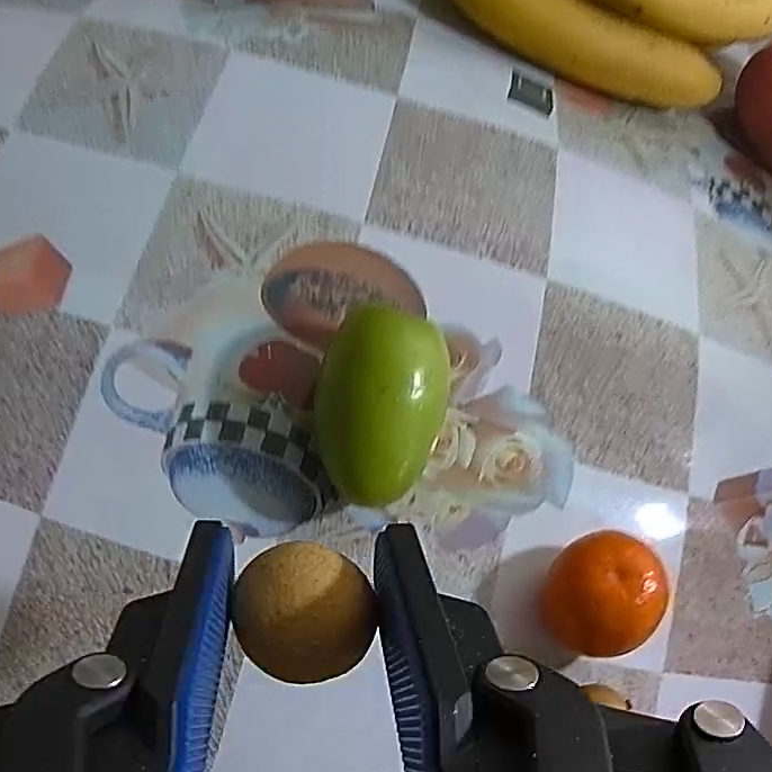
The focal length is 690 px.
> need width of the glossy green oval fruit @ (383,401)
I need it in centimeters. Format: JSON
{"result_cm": 3.5}
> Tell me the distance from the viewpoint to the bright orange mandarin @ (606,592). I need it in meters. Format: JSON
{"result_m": 0.165}
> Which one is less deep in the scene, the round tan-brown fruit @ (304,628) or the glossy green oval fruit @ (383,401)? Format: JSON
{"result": "round tan-brown fruit"}
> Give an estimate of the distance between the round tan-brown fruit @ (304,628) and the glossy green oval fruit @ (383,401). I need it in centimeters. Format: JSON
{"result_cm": 7.9}
